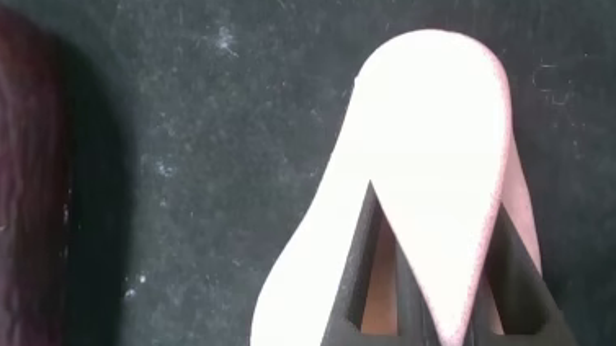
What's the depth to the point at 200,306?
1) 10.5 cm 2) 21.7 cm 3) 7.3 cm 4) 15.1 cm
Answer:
4
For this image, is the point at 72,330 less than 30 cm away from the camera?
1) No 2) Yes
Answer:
2
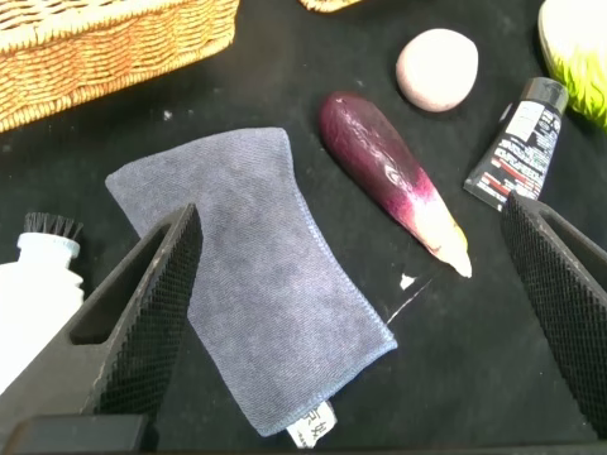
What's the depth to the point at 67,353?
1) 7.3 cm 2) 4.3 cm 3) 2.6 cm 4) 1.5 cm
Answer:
1
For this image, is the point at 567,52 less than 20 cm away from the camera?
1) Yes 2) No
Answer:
2
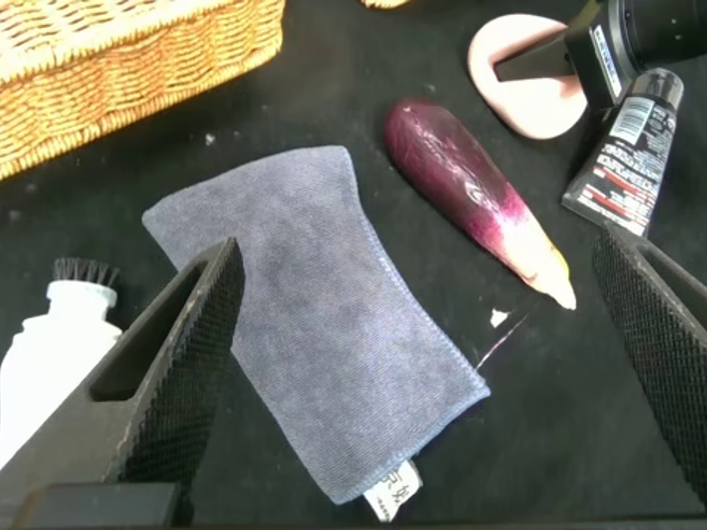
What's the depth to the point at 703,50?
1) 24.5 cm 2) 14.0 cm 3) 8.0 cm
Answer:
1
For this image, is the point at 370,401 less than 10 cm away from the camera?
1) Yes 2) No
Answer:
2
